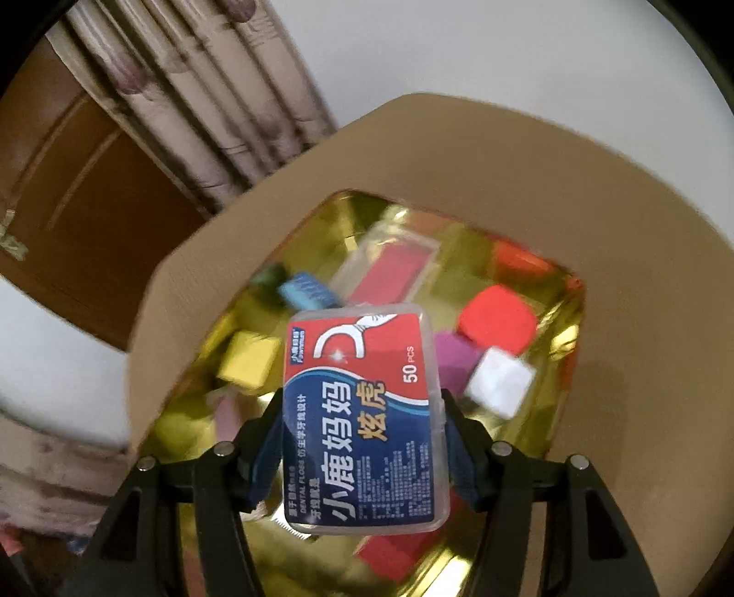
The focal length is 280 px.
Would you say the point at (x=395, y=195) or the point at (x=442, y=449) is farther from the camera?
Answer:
the point at (x=395, y=195)
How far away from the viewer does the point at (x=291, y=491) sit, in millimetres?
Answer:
83 millimeters
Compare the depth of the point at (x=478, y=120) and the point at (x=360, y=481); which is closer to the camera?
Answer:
the point at (x=360, y=481)
